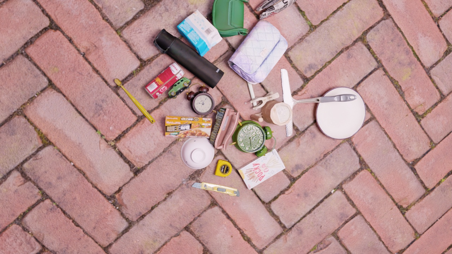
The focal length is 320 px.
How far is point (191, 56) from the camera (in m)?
1.024
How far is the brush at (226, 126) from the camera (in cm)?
110.6
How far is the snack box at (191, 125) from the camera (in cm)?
109.2
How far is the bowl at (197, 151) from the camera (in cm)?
110.8
